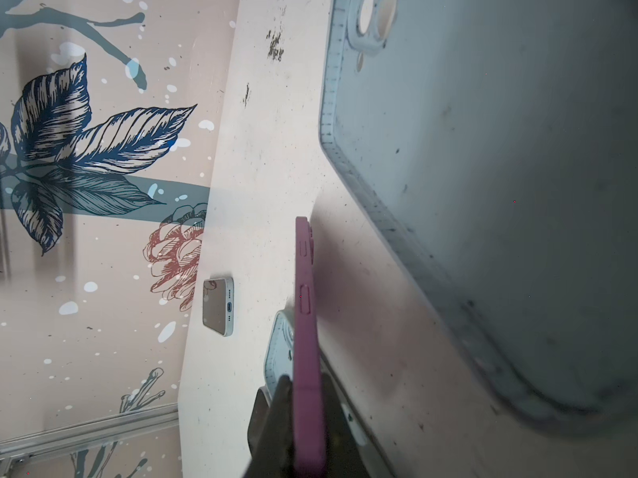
The surface at (132, 349) and the phone at (305, 315): which is further from the camera?
(A) the surface at (132, 349)
(B) the phone at (305, 315)
Answer: A
What is the depth value of the case at (522, 186)?
(A) 0.9 in
(B) 3.8 in
(C) 1.8 in
Answer: B
I'd like to know the distance between the phone at (305, 315) and the case at (522, 186).
(A) 6.7 in
(B) 3.4 in
(C) 12.9 in
(D) 25.2 in
Answer: B
For the surface at (275, 217) and the surface at (337, 375), which is farther from the camera?
(A) the surface at (337, 375)
(B) the surface at (275, 217)
Answer: B
Is the surface at (47, 462) more in the foreground than the surface at (426, 287)?
(A) No
(B) Yes
Answer: A
What's farther from the viewpoint: the surface at (393, 156) or the surface at (145, 225)?
(A) the surface at (145, 225)
(B) the surface at (393, 156)
Answer: A
